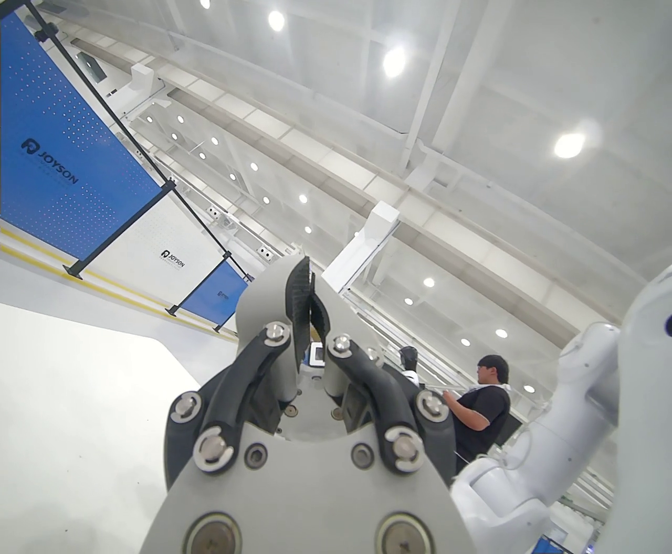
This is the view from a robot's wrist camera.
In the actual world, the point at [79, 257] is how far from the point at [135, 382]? 2.3 m.
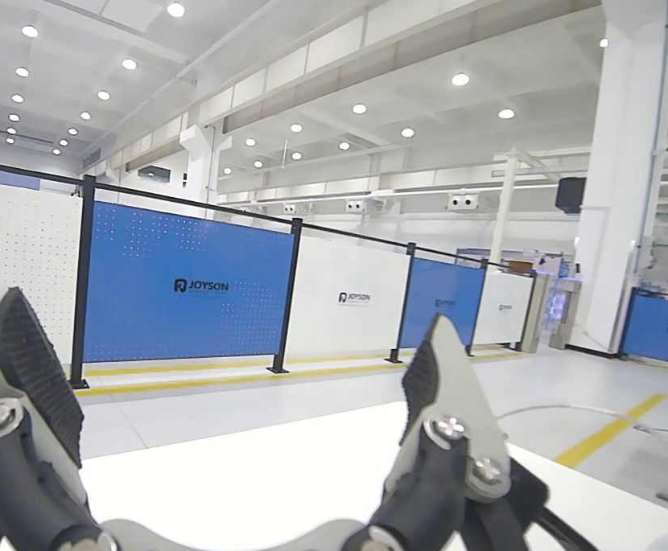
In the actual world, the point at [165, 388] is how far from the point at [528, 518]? 2.2 m.
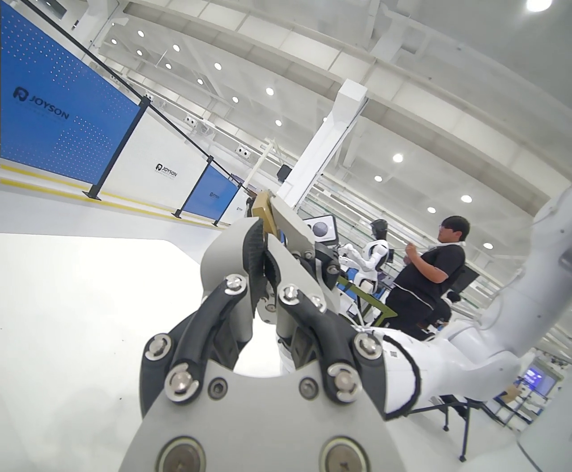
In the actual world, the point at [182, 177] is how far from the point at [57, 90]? 1.8 m.
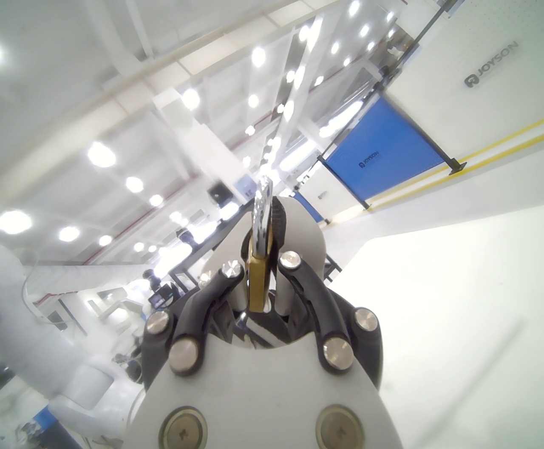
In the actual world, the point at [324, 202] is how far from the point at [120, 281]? 5.4 m.
